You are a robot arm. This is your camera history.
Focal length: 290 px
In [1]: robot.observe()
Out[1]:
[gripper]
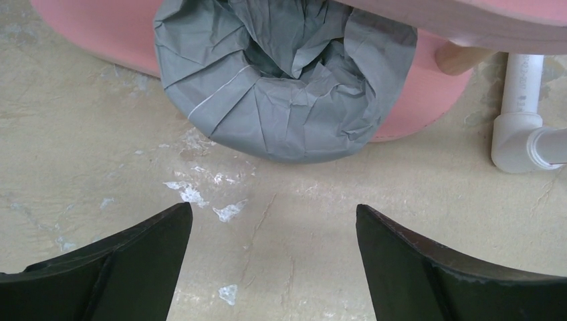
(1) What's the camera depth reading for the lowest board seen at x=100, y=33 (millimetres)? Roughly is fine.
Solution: 238 mm
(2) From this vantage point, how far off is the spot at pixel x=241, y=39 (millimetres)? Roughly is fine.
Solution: 122 mm
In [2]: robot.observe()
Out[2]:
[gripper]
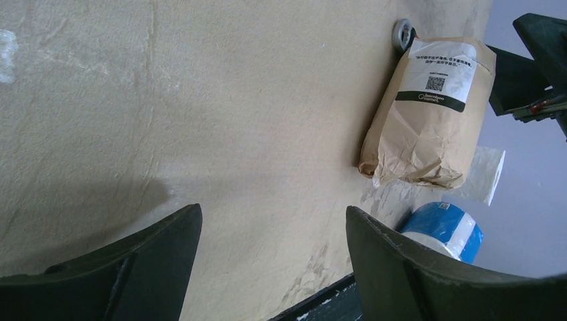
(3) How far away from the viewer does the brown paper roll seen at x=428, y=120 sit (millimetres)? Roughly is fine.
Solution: 262 mm
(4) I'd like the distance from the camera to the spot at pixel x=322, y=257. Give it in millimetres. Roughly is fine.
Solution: 307 mm
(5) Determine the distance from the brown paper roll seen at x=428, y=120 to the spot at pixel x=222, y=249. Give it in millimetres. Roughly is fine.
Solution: 209 mm
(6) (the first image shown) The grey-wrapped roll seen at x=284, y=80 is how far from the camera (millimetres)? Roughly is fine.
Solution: 120 mm
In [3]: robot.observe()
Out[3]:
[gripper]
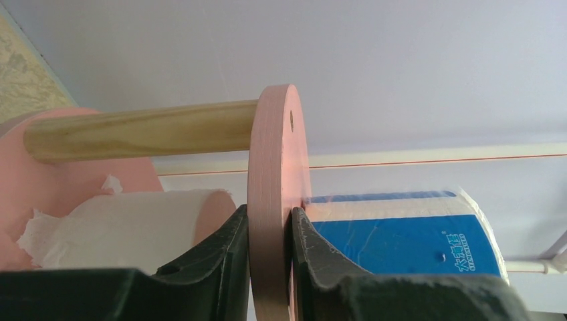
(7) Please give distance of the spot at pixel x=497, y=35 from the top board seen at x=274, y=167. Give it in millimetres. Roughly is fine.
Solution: 399 mm
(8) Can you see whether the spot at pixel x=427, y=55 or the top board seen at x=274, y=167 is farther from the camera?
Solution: the spot at pixel x=427, y=55
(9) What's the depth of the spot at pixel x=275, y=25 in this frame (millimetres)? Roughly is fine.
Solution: 367 mm
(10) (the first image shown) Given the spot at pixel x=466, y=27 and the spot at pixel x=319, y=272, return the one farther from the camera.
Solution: the spot at pixel x=319, y=272
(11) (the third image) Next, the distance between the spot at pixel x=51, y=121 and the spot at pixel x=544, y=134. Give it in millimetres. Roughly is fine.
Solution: 617 mm
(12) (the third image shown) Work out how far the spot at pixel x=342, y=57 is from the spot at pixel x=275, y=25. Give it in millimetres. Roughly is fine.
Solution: 97 mm
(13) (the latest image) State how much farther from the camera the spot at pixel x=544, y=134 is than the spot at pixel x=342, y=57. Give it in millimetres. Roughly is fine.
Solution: 59 mm
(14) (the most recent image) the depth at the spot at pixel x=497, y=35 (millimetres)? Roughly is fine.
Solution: 360 mm
